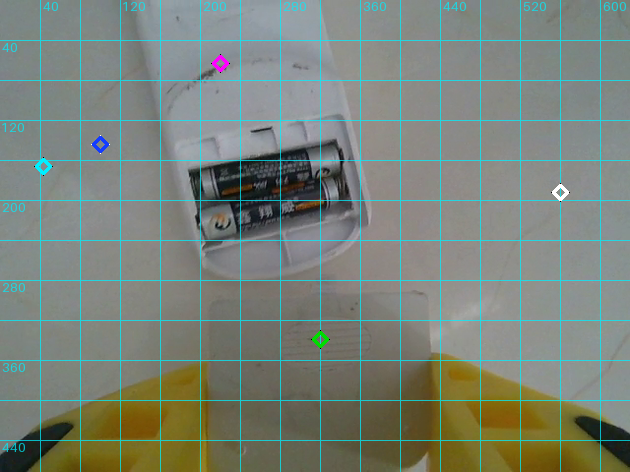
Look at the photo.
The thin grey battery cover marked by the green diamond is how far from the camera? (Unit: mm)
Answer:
78
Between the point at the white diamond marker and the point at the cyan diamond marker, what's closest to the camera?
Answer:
point at the cyan diamond marker
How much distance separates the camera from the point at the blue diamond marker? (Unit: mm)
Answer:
117
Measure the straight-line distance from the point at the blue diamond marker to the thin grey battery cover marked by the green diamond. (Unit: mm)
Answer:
92
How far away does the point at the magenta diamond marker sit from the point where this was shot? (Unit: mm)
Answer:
110
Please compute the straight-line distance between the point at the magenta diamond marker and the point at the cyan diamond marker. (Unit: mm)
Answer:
61
